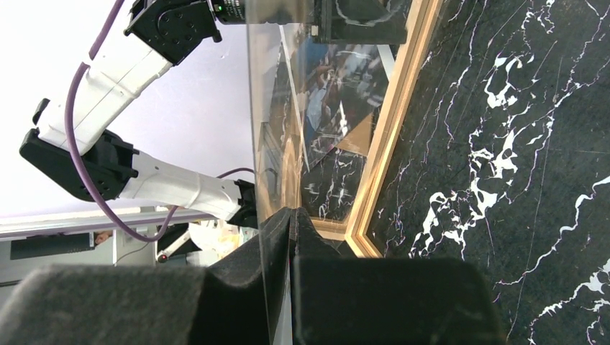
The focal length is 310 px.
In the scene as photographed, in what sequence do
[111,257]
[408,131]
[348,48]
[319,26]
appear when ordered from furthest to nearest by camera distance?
[111,257] > [348,48] > [408,131] > [319,26]

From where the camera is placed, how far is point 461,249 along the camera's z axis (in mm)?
290

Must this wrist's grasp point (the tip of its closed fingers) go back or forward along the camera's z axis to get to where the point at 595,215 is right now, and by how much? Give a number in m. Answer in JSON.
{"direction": "forward", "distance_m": 0.046}

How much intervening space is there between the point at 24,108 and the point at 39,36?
0.548 ft

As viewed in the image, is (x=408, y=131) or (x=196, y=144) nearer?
(x=408, y=131)

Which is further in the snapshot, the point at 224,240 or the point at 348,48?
the point at 224,240

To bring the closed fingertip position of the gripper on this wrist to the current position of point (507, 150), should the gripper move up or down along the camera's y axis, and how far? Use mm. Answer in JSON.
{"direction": "up", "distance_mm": 38}

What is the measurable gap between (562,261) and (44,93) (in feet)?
2.914

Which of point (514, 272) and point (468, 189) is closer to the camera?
point (514, 272)

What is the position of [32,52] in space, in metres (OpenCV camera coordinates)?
(-0.539, -0.243, 0.610)

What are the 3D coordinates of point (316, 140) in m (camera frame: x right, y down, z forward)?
(0.019, -0.064, 0.566)

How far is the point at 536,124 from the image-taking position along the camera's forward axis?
0.225 metres

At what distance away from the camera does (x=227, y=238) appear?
1195 mm

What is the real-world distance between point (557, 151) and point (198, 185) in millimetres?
478

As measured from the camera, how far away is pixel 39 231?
788mm

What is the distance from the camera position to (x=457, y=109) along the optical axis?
0.940 ft

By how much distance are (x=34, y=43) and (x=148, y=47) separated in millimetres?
472

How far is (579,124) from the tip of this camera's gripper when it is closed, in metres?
0.200

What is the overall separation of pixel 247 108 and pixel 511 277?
0.715 metres

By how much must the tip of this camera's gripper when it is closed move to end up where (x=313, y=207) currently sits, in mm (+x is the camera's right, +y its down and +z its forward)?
(23, 43, 448)

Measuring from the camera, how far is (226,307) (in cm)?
4.7

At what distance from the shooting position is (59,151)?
373 mm

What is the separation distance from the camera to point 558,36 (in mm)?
210

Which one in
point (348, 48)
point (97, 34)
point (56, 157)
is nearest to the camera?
point (56, 157)

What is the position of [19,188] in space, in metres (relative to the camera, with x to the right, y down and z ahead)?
(-0.697, 0.031, 0.752)

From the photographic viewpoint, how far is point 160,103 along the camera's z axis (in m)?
0.752

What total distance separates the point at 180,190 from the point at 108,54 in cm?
23.7
